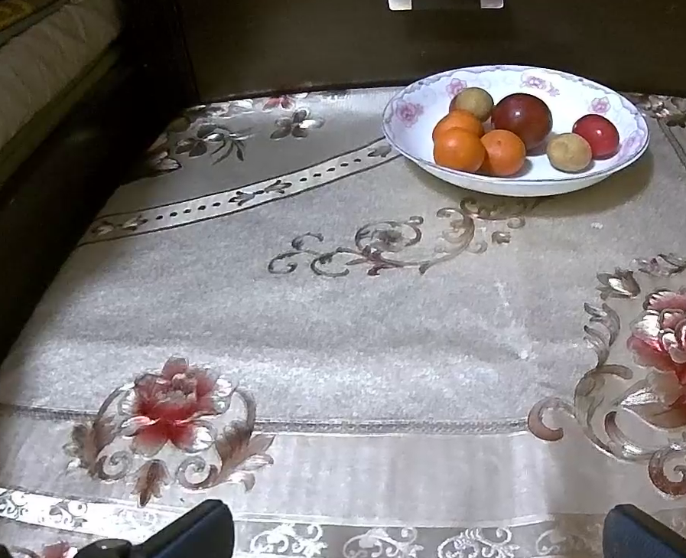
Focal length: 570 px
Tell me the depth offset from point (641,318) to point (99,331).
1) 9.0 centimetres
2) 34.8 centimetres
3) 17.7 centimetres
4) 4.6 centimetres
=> 4)
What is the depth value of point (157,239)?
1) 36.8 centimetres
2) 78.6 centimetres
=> 1)
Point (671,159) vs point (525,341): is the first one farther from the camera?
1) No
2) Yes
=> 2)
